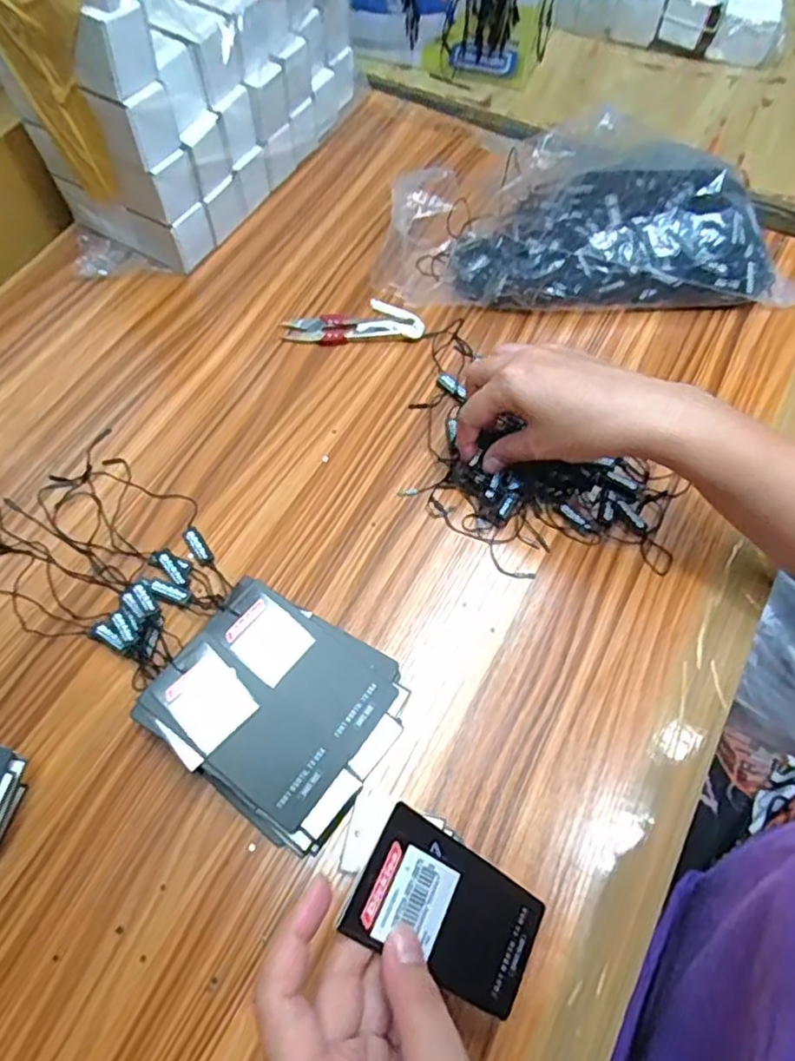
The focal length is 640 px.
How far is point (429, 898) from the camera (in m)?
0.26
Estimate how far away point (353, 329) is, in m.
0.49
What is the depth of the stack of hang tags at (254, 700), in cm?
35.9
